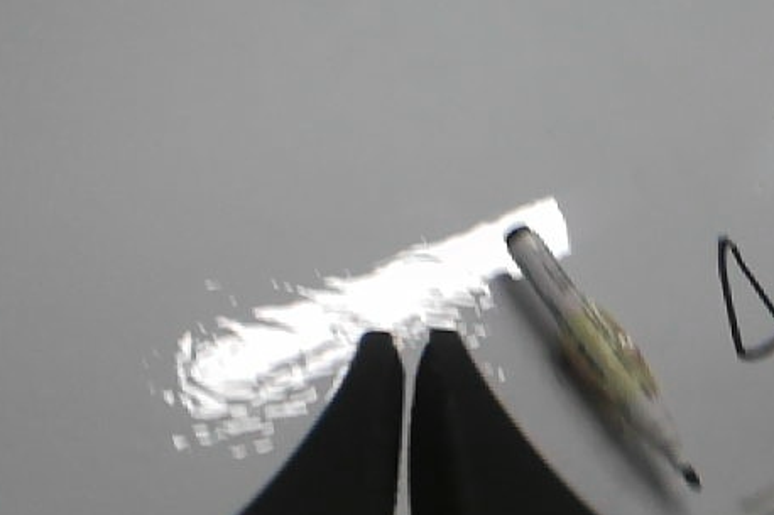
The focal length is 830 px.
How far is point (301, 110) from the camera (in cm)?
43.1
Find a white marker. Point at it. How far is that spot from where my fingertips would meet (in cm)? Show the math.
Where the fingertips would meet: at (405, 390), depth ~ 11.6 cm
White marker: at (604, 355), depth ~ 33.7 cm
Forward = object depth - fingertip depth = 33.7 - 11.6 = 22.1 cm
Right of the fingertips ~ 7.9 cm
Down from the fingertips ~ 4.8 cm
Straight-line distance = sqrt(forward**2 + right**2 + down**2) = sqrt(22.1**2 + 7.9**2 + 4.8**2) = 24.0 cm
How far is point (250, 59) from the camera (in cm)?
45.0
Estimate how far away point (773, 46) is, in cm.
50.9
